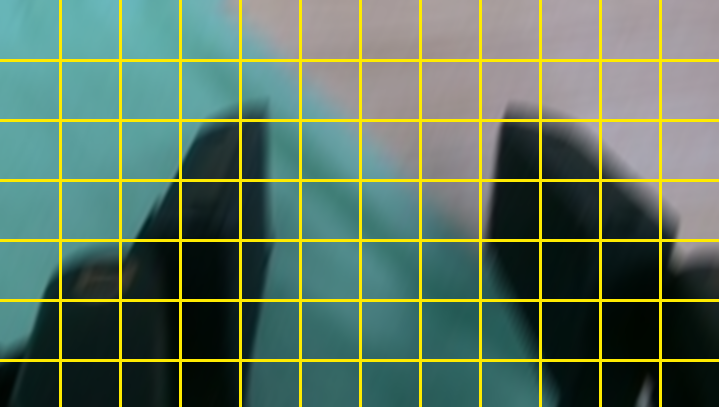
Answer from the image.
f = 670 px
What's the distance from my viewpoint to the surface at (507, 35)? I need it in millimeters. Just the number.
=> 130
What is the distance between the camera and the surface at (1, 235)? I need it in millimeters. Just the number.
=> 108
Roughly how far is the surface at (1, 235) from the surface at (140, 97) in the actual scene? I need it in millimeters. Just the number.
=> 33
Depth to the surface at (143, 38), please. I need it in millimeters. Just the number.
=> 123
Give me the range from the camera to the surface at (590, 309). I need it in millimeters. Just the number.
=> 76
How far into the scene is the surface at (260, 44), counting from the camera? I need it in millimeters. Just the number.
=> 125
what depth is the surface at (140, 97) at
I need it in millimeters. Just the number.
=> 119
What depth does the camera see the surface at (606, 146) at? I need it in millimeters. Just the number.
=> 123
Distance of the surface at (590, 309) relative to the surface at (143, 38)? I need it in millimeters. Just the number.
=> 92
